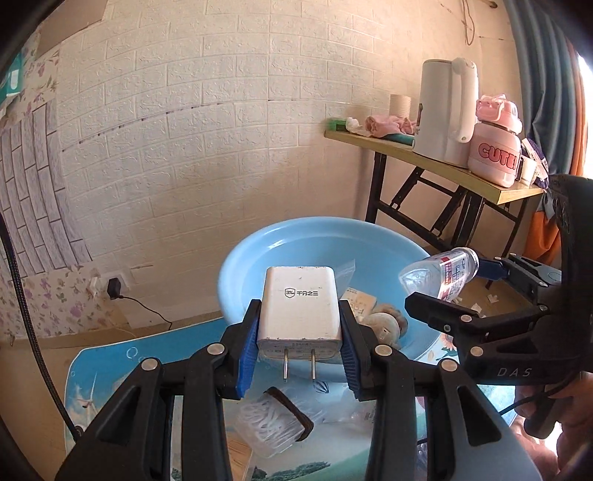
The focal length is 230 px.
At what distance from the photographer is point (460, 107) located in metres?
0.243

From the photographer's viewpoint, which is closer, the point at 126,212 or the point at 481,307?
the point at 126,212

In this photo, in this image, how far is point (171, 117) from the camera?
48.2 centimetres

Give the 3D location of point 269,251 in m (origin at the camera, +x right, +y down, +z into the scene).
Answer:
(-0.038, 0.006, 0.308)

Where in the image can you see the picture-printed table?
(96, 374)

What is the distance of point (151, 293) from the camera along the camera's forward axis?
0.726 metres

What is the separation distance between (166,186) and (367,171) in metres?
0.726

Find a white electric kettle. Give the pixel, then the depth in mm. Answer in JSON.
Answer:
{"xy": [444, 110], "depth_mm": 294}

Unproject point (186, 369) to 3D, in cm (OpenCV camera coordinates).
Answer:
(-3.7, 4.1, 6.2)

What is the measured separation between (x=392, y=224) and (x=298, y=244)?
0.870m

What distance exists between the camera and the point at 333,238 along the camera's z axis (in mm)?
345

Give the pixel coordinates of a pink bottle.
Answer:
(495, 155)

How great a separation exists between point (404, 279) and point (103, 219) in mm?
797

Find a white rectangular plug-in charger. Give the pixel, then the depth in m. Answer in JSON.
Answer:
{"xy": [298, 303], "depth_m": 0.105}

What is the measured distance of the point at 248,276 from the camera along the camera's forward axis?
0.879ft

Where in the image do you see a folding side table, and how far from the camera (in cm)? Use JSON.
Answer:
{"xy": [436, 165], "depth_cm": 35.1}

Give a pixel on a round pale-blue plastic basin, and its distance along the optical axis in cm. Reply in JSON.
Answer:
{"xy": [259, 259], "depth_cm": 29.2}

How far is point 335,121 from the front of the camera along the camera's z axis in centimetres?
64.2

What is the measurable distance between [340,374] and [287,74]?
729mm

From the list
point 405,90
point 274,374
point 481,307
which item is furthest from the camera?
point 481,307

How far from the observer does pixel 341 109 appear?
2.174ft

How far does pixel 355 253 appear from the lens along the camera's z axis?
0.337 meters

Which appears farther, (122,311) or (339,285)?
(122,311)
